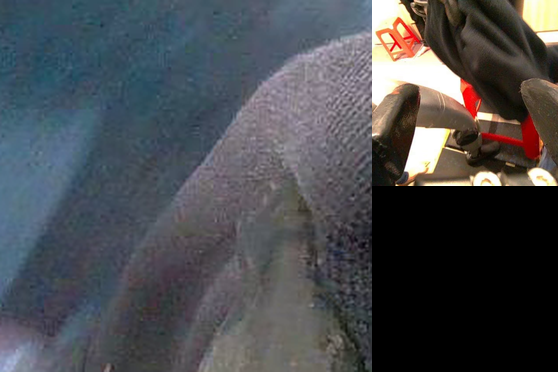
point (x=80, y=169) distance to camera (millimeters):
287
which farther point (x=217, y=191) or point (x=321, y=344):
point (x=217, y=191)
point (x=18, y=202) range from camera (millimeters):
284
